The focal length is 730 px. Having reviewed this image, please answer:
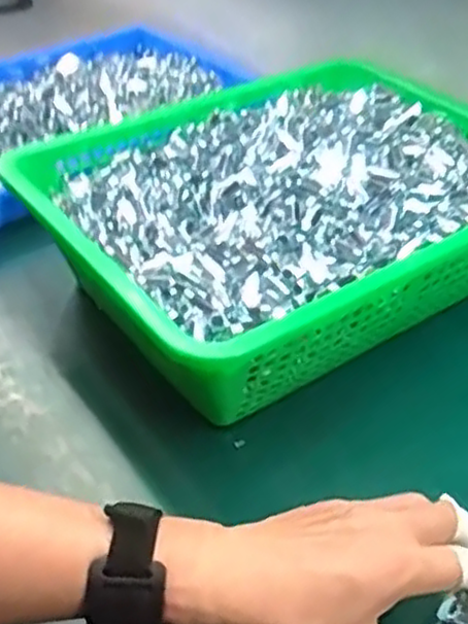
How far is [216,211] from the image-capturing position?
0.575 metres

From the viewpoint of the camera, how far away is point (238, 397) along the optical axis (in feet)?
1.622

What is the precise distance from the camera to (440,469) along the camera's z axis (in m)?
0.494

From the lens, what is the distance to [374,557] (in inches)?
13.94

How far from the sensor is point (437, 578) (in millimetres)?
358

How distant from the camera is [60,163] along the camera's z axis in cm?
62.0

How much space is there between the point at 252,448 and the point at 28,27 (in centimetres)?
84.1

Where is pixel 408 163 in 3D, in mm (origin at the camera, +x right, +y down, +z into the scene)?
(146, -124, 613)

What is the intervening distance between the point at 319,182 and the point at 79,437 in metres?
0.267

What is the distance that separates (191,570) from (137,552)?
27 mm

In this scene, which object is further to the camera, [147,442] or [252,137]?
[252,137]

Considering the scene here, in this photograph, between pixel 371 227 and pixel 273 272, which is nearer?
pixel 273 272

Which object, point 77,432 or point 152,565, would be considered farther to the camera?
point 77,432

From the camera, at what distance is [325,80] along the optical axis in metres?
0.734

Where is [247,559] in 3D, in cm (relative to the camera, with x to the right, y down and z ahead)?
(0.7, 12.1, 35.3)

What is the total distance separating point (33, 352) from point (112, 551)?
0.285 m

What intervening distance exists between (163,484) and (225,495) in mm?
45

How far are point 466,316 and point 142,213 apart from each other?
0.280 meters

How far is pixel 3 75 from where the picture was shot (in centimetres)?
92.8

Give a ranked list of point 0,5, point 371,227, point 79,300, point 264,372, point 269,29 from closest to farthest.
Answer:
point 264,372
point 371,227
point 79,300
point 269,29
point 0,5

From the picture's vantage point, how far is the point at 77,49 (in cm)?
98.1

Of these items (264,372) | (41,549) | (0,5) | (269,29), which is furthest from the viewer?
(0,5)

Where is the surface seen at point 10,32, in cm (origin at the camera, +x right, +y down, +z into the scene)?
(-32.3, -40.5, 109.8)
